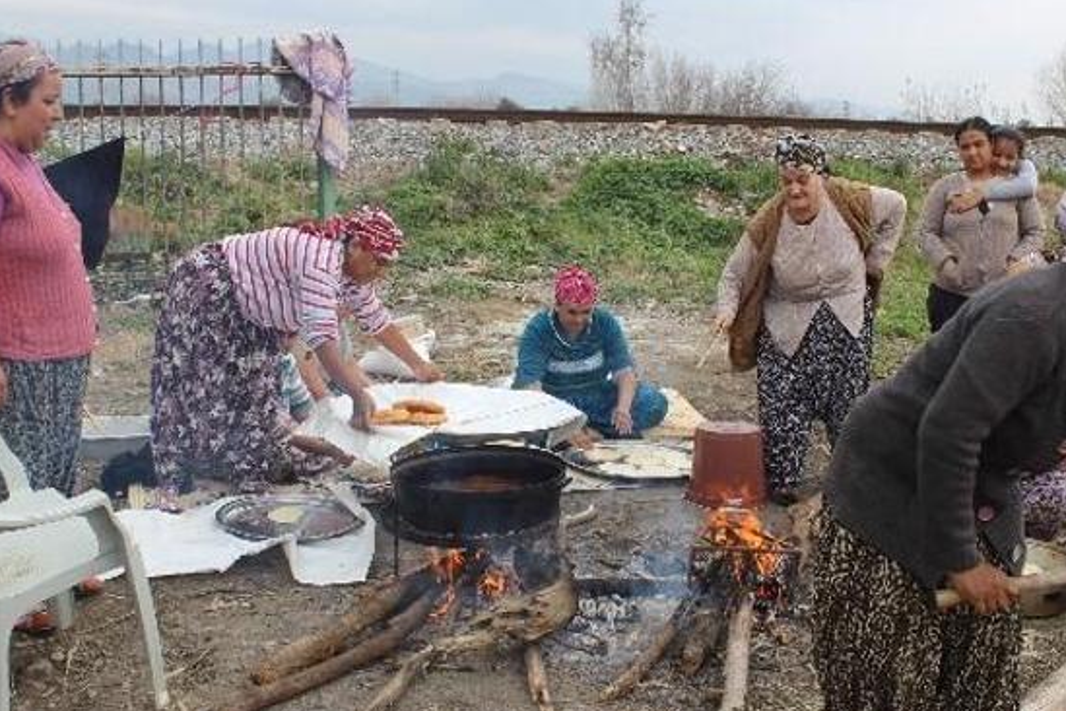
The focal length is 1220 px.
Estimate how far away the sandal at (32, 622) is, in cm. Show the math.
Edges: (13, 628), (53, 620)
Real size ≈ 14.5 cm
Size in the image = √((53 - 13)² + (628 - 620)²) = 41 px
Distance from the camera = focal length · real size / size in the image = 1220 · 14.5 / 41 = 431.5 cm
